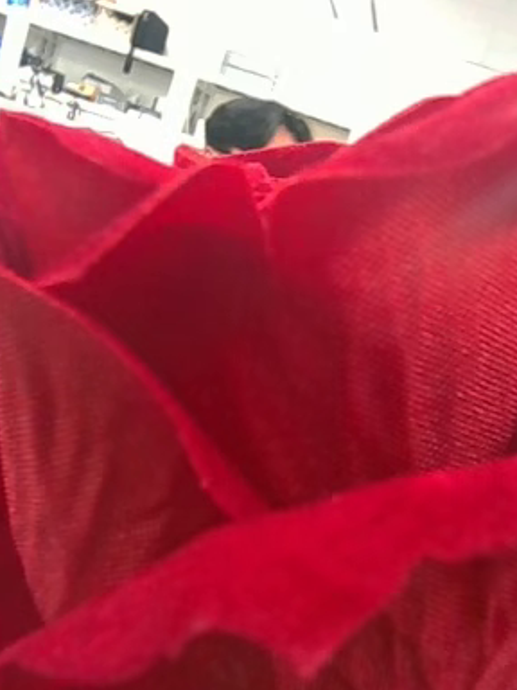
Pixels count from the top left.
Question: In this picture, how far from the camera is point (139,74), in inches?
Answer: Around 231.4 in.

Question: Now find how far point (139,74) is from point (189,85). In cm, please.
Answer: Just about 42.1 cm.

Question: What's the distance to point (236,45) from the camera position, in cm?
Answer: It's roughly 585.2 cm from the lens.

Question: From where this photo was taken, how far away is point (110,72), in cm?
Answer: I'd say 587.4 cm.

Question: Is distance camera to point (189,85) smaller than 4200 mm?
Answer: no

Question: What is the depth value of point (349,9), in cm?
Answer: Its depth is about 546.8 cm.

